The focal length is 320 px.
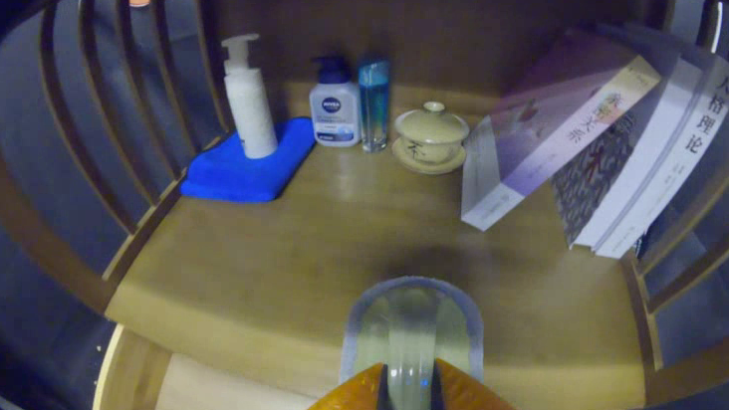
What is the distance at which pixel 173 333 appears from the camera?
0.751ft

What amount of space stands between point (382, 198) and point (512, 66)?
22.9 centimetres

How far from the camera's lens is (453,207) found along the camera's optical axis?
327 mm

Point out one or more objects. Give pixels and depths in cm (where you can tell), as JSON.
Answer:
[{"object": "open drawer", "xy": [215, 403], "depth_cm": 27.2}, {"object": "bare countertop", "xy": [285, 254], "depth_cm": 29.3}, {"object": "clear glass", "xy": [412, 328]}, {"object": "books", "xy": [597, 151], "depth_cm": 24.1}]

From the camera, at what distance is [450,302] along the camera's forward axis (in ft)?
0.500

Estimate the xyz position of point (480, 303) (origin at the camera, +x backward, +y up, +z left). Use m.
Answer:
(-0.242, -0.093, -0.095)

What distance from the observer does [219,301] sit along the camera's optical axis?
0.255 metres

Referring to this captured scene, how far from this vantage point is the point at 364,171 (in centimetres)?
38.1

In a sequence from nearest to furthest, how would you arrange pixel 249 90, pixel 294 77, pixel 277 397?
pixel 277 397
pixel 249 90
pixel 294 77

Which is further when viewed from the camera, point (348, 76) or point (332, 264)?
point (348, 76)

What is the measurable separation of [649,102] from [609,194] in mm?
102

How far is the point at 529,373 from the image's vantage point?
0.188 metres

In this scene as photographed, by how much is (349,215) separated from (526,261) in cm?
18.3

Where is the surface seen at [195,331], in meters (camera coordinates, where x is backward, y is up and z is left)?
(-0.231, -0.120, 0.154)

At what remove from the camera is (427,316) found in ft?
0.468

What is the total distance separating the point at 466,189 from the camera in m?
0.318

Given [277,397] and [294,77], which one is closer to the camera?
[277,397]

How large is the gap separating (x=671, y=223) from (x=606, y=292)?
103 mm
